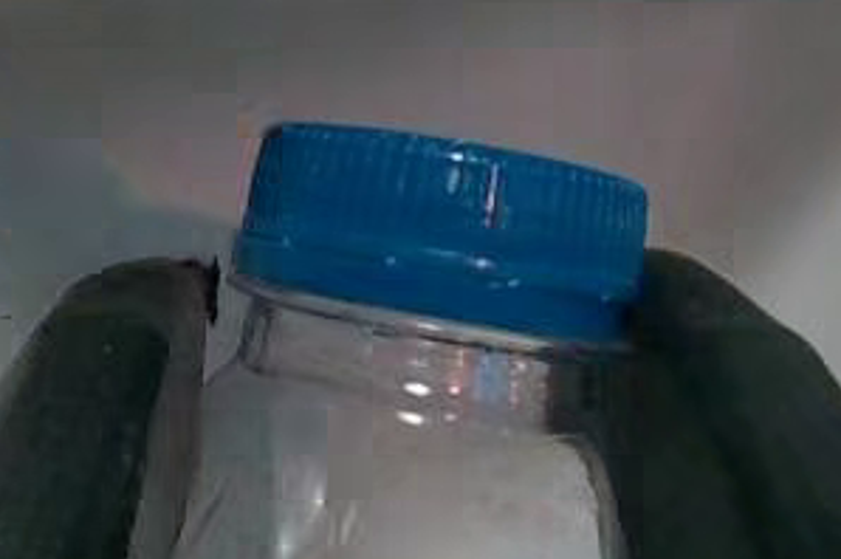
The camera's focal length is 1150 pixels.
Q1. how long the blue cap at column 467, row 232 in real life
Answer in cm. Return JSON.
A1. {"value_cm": 3}

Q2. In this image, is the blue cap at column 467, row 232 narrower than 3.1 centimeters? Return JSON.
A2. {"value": true}

